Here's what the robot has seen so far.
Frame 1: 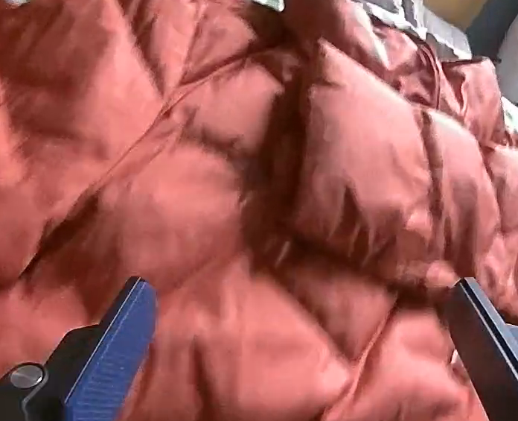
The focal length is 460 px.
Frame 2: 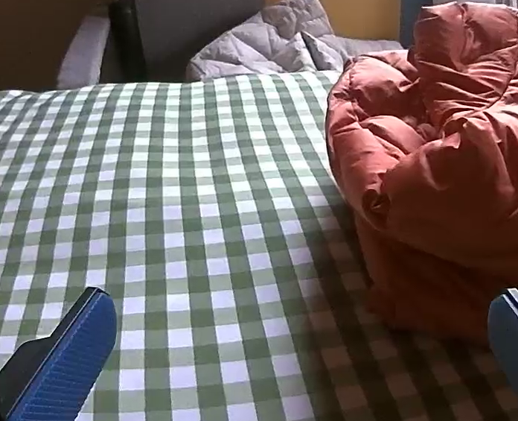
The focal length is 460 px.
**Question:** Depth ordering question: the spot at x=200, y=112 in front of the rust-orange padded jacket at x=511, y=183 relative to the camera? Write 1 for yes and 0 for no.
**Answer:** 0

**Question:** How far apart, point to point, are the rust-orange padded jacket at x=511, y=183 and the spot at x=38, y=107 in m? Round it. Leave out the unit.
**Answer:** 0.52

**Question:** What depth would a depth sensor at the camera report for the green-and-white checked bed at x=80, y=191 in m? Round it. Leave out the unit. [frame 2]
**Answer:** 0.38

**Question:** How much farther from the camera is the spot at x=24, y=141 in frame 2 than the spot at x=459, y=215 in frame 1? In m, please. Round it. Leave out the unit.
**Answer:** 0.22

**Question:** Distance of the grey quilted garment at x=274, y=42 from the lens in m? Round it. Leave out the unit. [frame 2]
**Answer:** 0.96

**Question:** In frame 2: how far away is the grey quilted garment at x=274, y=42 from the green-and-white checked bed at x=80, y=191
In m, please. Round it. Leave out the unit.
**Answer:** 0.70

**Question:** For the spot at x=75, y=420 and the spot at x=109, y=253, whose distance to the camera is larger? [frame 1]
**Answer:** spot at x=109, y=253

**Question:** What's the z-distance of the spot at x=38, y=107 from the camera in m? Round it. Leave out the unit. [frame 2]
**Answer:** 0.51

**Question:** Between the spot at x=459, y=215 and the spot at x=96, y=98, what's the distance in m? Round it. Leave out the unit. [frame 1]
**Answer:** 0.19

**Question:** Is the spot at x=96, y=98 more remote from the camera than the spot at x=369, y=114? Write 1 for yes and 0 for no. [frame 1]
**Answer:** 0

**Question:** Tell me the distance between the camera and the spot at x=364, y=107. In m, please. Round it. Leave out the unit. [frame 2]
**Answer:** 0.27

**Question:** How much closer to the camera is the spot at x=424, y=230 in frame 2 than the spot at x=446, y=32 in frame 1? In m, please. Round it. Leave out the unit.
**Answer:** 0.76

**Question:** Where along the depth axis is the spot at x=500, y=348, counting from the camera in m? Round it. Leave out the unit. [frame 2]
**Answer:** 0.10

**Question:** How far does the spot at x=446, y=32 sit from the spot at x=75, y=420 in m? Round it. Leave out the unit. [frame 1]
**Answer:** 1.09

